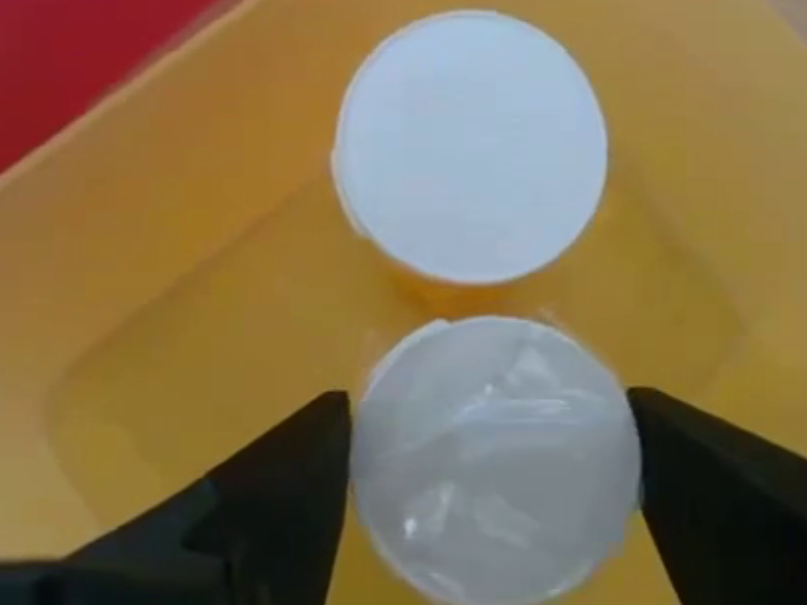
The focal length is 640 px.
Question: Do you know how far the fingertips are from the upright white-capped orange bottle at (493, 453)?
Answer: 1.4 centimeters

